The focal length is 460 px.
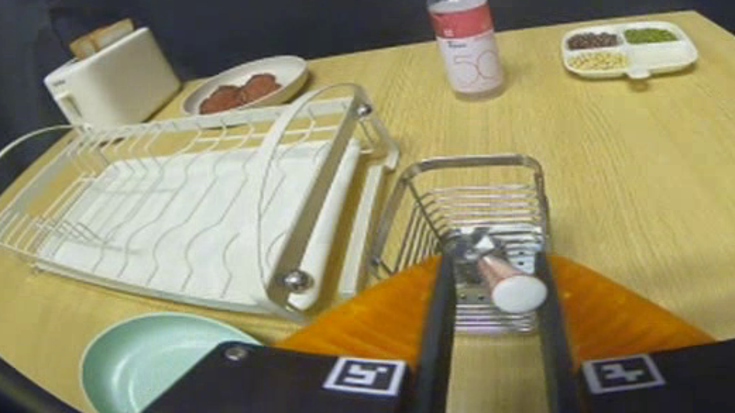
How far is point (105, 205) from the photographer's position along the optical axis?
0.50 m

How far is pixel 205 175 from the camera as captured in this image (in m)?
0.49

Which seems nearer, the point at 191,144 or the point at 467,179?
the point at 467,179

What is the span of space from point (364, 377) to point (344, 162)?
1.156 feet

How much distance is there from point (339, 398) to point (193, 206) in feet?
1.36

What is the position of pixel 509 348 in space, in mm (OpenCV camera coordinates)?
(79, 102, 260)

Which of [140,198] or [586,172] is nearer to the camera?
[586,172]

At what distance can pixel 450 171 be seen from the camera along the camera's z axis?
1.288ft

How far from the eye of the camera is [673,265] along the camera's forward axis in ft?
0.82

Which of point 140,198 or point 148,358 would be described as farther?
point 140,198

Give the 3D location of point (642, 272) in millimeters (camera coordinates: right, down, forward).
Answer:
(170, 58, 258)

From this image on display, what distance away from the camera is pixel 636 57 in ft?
1.43

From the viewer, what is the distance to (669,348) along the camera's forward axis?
0.277 feet

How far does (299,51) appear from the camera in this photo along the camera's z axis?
0.74 metres

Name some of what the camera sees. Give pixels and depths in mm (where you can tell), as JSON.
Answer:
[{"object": "bottle", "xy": [464, 30], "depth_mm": 416}, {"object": "wire basket", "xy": [470, 200]}, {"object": "snack tray", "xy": [631, 51], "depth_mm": 448}, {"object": "dish rack", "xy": [185, 205], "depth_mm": 462}]

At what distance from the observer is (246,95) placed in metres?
0.62

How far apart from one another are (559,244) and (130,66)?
2.189 feet

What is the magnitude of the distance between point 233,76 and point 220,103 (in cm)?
9.6
